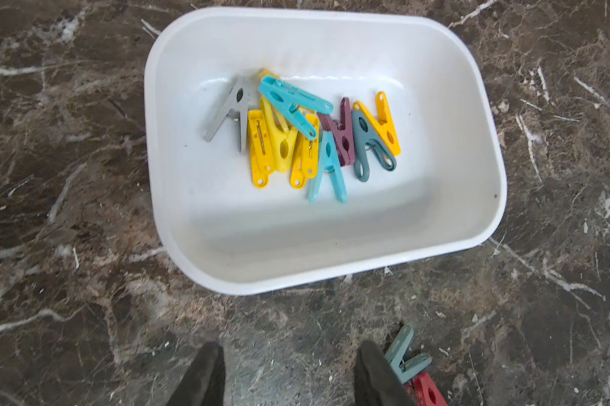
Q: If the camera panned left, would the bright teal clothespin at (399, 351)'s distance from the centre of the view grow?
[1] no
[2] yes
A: 2
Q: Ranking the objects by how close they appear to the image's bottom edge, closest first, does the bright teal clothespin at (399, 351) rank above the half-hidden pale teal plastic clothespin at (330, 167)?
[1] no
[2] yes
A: 2
